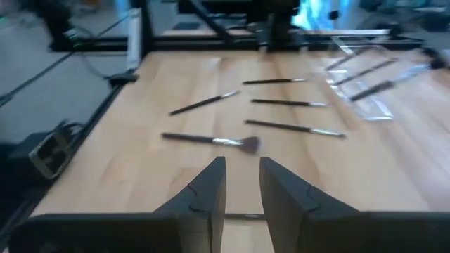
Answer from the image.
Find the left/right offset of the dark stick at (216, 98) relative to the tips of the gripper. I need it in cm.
From here, 2.4 centimeters to the left.

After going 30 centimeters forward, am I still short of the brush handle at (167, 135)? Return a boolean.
false

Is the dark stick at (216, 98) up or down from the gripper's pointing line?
In gripper coordinates, pointing straight at the dark stick at (216, 98) requires the gripper to move down.

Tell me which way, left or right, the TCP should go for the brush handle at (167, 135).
That's left.

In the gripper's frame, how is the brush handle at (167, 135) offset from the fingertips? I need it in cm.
The gripper should go 9.5 centimeters to the left, 7.7 centimeters down and 22.3 centimeters forward.

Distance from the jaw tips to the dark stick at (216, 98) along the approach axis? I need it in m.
Close to 0.317 meters.

